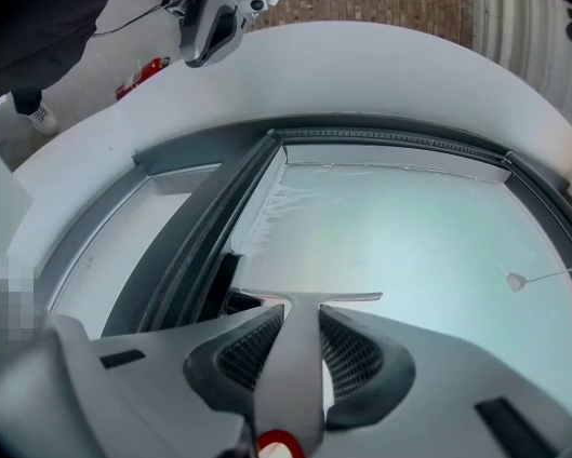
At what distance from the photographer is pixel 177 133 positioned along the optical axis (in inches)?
20.56

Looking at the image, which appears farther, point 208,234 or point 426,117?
point 426,117

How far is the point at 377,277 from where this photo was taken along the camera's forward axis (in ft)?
0.605

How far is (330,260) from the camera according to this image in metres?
0.214

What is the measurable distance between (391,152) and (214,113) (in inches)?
21.86

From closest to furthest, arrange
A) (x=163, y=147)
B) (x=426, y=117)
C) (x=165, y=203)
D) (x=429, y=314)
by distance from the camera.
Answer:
(x=429, y=314) → (x=426, y=117) → (x=163, y=147) → (x=165, y=203)

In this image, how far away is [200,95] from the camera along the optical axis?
1.347 ft

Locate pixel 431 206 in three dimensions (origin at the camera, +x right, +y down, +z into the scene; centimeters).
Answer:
(29.1, -4.3, 25.1)

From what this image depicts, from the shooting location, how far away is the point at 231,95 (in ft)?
1.322

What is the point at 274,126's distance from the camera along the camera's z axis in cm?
41.8

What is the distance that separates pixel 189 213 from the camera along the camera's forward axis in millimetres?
223

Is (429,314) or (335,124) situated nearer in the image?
(429,314)

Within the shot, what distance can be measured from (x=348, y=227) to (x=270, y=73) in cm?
45.6

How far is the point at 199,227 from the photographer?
0.195m

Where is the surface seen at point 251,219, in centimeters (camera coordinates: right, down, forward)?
(-5.6, -1.5, 26.0)

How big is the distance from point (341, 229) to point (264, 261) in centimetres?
12.9

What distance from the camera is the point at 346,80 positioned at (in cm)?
31.4

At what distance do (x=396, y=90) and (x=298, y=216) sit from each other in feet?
1.430

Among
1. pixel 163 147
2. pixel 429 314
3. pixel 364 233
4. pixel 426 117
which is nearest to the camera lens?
pixel 429 314

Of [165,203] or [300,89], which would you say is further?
[165,203]

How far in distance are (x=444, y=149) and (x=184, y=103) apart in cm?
82.3

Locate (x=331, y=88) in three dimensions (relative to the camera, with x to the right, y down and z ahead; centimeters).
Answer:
(11.3, -37.8, 33.9)

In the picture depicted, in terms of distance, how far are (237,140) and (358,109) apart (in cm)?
37.6
